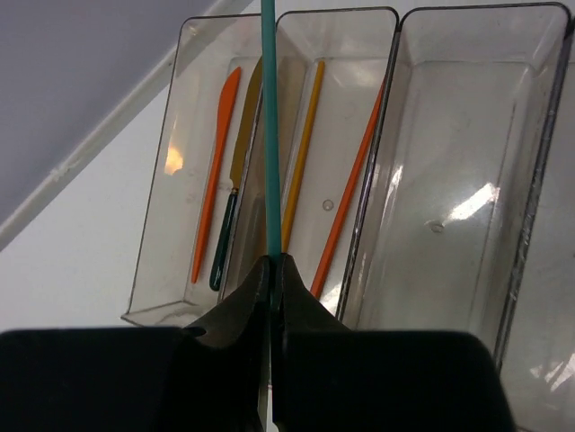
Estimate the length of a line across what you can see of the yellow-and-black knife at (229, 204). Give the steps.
Actual span ≈ 19.5 cm
Opposite edges: (212, 288), (260, 59)
Apparent span = √((260 - 212)² + (288 - 59)²) = 234 px
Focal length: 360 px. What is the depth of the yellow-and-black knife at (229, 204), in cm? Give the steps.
Depth = focal length × actual span / apparent span = 360 × 19.5 / 234 = 30.0 cm
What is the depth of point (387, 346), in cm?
3.3
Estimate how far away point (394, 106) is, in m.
0.245
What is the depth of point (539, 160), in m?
0.164
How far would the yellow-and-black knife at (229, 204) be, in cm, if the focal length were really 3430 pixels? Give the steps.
Depth = focal length × actual span / apparent span = 3430 × 19.5 / 234 = 285.8 cm
